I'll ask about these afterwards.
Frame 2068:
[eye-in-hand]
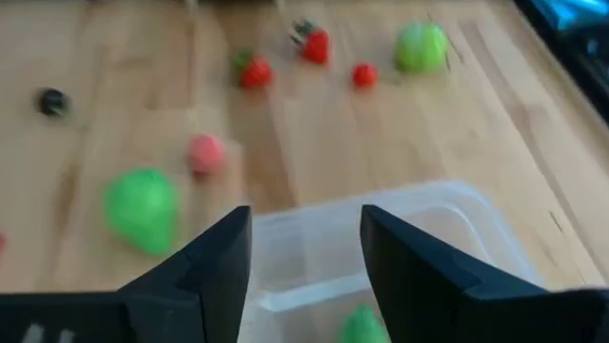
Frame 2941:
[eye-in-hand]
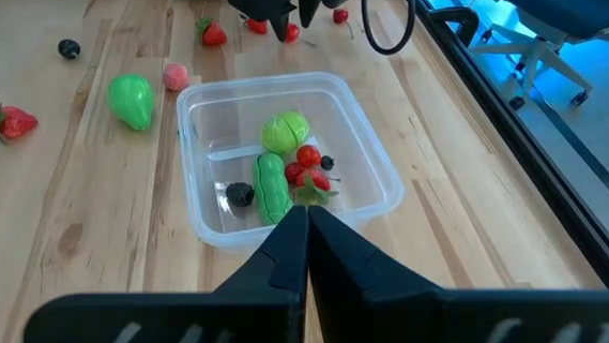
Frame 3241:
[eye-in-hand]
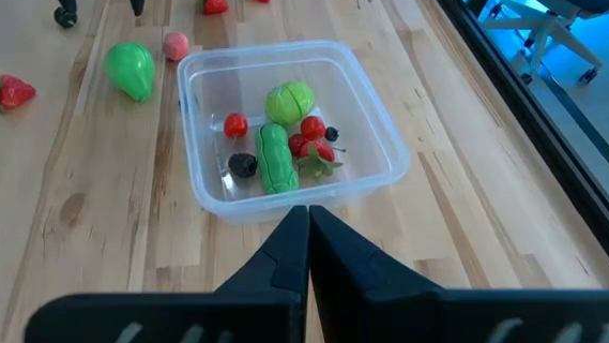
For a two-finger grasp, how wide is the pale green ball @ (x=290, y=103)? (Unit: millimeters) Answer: 52 mm
